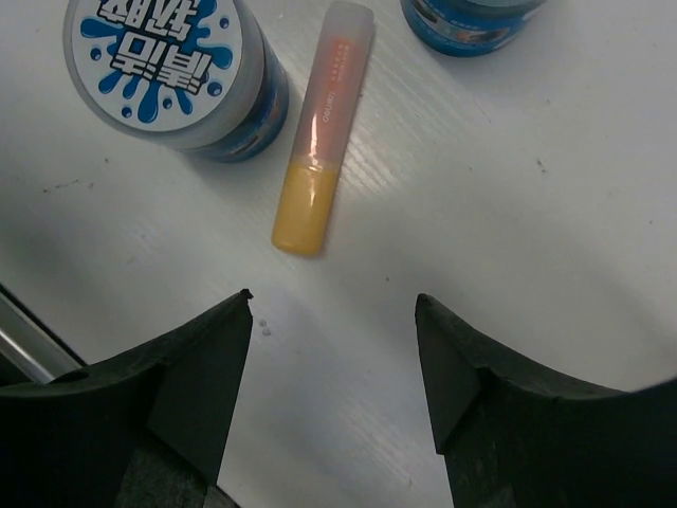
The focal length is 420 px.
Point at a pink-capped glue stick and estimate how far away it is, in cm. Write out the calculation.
Pixel: (342, 55)
Endpoints: (299, 122), (348, 134)
Size in pixels = sqrt((348 - 299)**2 + (134 - 122)**2) = 50 px
Physical size ~ 2.3 cm
Distance from the camera = focal length * physical size / size in pixels = 420 * 2.3 / 50 = 19.3 cm
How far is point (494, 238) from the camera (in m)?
0.206
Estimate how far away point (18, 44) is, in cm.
20.5
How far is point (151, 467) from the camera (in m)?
0.076
